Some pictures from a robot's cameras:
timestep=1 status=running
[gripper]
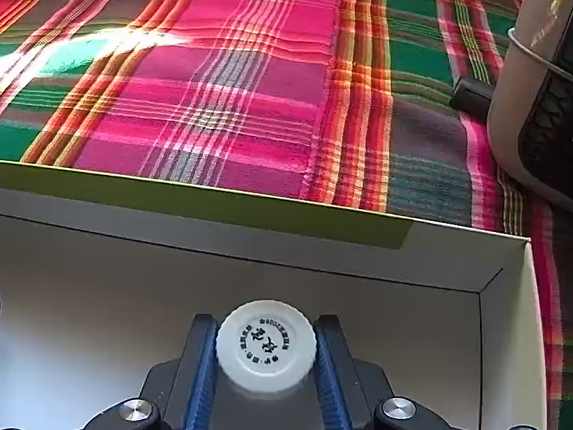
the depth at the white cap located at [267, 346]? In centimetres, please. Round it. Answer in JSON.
{"estimate_cm": 11}
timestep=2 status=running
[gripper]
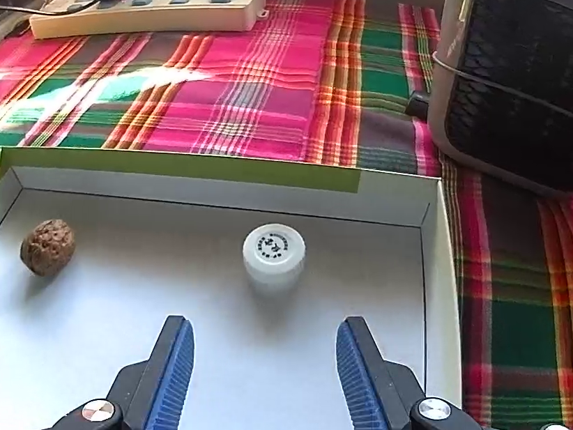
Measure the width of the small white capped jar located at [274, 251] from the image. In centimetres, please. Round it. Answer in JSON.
{"estimate_cm": 3}
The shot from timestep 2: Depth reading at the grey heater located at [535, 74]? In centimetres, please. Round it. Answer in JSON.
{"estimate_cm": 17}
